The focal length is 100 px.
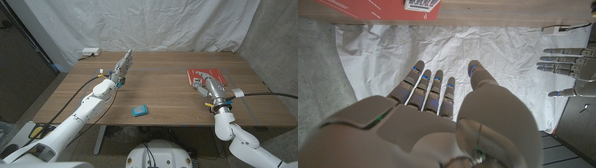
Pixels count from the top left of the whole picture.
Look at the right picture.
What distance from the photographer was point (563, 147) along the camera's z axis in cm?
168.7

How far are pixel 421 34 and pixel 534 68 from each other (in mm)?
869

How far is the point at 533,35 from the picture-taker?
728mm

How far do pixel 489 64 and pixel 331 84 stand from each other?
95.3 cm

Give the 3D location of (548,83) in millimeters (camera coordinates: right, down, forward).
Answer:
(859, -24, 859)

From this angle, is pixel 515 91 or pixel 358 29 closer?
pixel 358 29

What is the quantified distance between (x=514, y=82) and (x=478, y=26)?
0.49 meters

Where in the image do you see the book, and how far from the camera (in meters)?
(368,10), 0.238 meters

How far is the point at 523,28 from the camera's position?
2.317ft

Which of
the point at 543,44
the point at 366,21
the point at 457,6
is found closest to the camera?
the point at 457,6

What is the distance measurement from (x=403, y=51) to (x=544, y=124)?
139.1 cm

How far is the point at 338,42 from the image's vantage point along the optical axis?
0.50 m

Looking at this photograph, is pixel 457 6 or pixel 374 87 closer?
pixel 457 6

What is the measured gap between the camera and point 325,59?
1.710ft

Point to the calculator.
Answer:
(422, 4)

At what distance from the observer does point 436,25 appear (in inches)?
23.17

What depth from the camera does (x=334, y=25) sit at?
1.783 feet

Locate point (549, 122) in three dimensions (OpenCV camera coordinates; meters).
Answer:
(0.999, 0.314, 0.989)

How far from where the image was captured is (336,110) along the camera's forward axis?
57.0 centimetres
